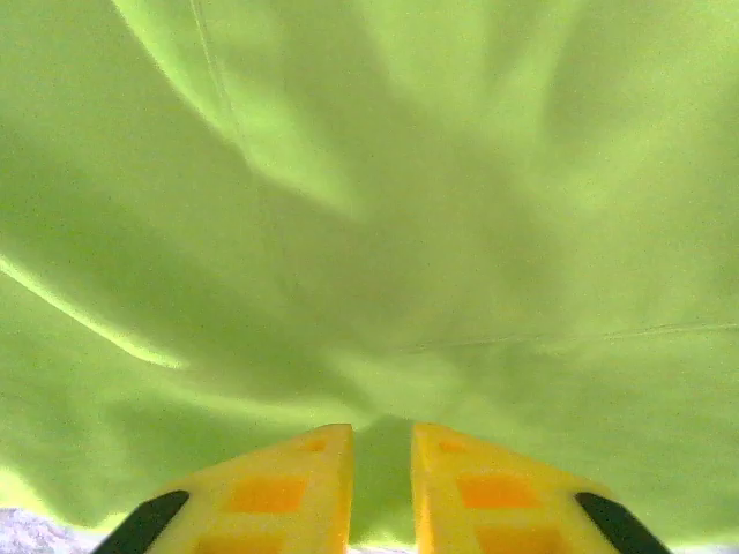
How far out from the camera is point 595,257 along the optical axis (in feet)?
0.376

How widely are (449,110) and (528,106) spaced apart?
0.017 metres

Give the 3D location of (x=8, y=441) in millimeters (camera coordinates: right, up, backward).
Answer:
(-106, -47, -130)

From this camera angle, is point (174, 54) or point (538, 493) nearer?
point (538, 493)

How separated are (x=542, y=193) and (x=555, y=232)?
0.038 feet

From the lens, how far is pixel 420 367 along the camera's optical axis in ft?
0.419

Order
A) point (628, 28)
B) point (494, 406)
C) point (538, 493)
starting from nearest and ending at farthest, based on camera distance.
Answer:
1. point (538, 493)
2. point (628, 28)
3. point (494, 406)

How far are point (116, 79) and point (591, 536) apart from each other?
11.6 centimetres

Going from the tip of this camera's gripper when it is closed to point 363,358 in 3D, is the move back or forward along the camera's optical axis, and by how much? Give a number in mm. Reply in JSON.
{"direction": "forward", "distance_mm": 34}

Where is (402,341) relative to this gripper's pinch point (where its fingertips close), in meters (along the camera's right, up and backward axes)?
(0.006, 0.018, -0.032)

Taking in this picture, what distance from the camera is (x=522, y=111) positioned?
0.096m

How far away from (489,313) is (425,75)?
0.063 metres

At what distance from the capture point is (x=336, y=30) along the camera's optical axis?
87 mm

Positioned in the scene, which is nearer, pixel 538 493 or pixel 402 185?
pixel 538 493

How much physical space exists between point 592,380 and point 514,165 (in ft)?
0.230

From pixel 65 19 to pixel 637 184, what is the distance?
0.123 metres

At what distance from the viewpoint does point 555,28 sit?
87 millimetres

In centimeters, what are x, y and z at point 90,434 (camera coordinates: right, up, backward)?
(-8.6, -4.8, -13.6)

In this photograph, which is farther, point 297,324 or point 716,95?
point 297,324

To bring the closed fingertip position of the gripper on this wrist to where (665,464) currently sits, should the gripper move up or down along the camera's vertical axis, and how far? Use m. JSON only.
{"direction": "down", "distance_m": 0.022}

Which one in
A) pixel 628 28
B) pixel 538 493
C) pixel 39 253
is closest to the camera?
pixel 538 493

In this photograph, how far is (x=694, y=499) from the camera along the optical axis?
5.49 inches

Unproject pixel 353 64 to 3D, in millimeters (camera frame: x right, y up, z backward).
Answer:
(-4, 43, -90)

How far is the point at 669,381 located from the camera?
129mm

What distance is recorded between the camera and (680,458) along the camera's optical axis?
0.449ft

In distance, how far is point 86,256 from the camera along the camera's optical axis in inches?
4.33

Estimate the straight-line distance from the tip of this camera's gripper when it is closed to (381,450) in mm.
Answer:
37
